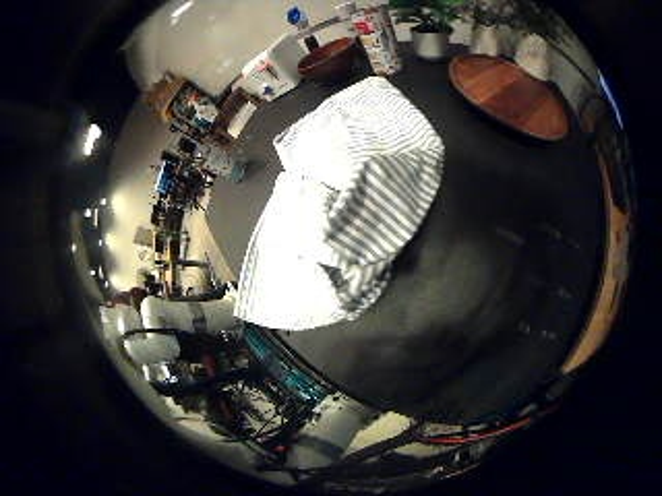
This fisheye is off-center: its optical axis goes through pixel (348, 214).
Question: The spot at x=420, y=195 and the spot at x=470, y=317: distance, in centimeters? Just the number.
Answer: 16.9

Question: When you look at this photo, can you tell me which of the two, the spot at x=325, y=75 or the spot at x=301, y=335, is positioned farther away from the camera that took it?
Answer: spot at x=325, y=75

Question: What is the direct line distance between the spot at x=454, y=168 and the spot at x=301, y=335, in centimeters? Just the number.
Answer: 35.9

